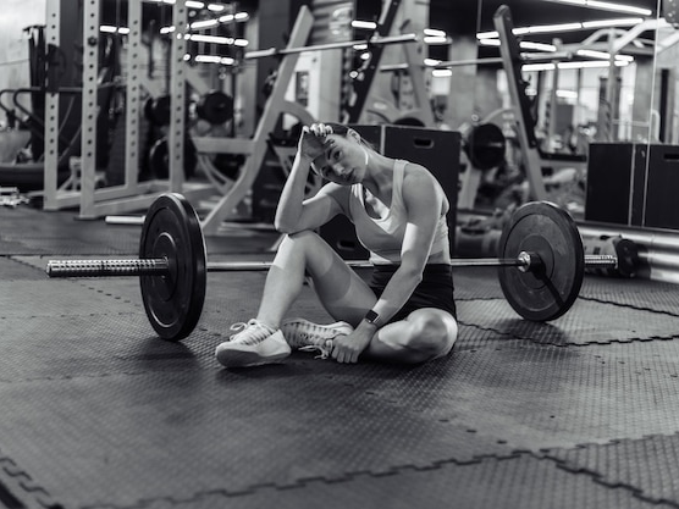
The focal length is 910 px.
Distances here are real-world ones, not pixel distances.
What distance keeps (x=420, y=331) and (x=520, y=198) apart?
6.20m

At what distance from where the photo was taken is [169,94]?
8.03 m

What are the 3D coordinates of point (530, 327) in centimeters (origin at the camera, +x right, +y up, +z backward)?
(66, -25, -315)

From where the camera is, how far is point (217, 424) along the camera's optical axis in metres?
1.82

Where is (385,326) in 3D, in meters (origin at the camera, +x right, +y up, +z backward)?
(0.12, -0.19, -2.44)

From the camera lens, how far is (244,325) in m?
2.41

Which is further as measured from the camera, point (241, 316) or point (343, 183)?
point (241, 316)

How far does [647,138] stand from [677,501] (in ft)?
13.0

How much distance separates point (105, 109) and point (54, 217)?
156cm

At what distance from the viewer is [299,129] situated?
252 inches

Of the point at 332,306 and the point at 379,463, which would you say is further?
the point at 332,306

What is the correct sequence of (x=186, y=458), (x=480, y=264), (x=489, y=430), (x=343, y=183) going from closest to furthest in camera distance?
(x=186, y=458) < (x=489, y=430) < (x=343, y=183) < (x=480, y=264)

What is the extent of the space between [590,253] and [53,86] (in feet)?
13.4

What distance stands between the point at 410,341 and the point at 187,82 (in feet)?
20.2

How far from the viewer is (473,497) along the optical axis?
4.81ft

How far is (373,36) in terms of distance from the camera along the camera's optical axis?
18.6 ft

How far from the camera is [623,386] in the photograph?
234 centimetres

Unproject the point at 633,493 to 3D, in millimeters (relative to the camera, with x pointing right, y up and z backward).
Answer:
(489, -398, -1517)

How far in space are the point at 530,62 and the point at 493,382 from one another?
4.20m

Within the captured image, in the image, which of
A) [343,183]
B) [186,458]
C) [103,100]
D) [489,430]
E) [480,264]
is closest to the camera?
[186,458]

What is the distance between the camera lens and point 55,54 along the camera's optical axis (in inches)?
262

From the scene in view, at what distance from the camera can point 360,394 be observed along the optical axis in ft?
6.92

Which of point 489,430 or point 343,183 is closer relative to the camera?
point 489,430
